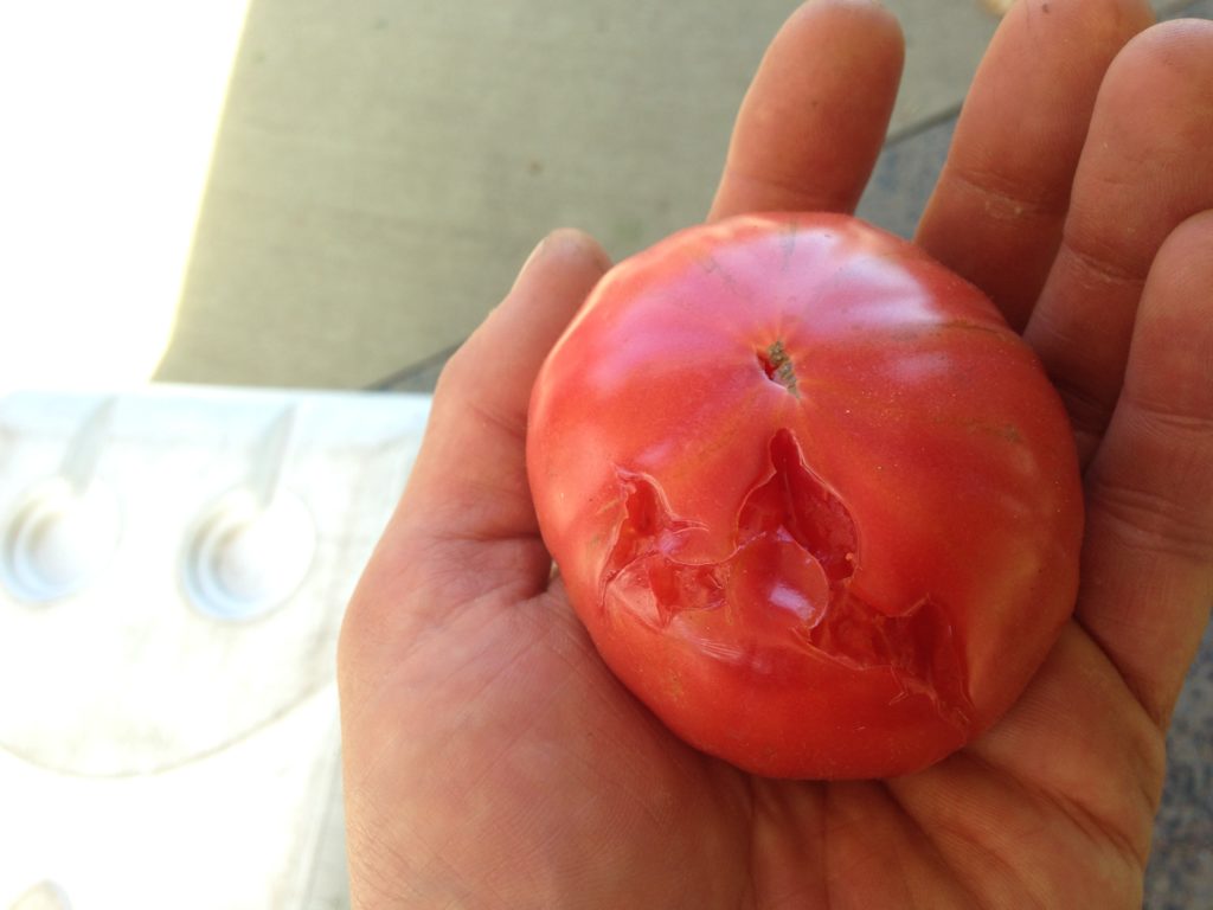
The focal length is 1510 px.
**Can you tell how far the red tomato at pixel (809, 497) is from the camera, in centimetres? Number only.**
19.1

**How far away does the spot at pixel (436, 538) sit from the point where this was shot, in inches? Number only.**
9.4

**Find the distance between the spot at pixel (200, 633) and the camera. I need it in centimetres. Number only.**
28.5

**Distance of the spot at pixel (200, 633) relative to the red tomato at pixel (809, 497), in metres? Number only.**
0.141

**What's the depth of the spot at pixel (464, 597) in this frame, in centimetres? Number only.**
22.9

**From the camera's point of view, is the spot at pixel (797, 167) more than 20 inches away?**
no

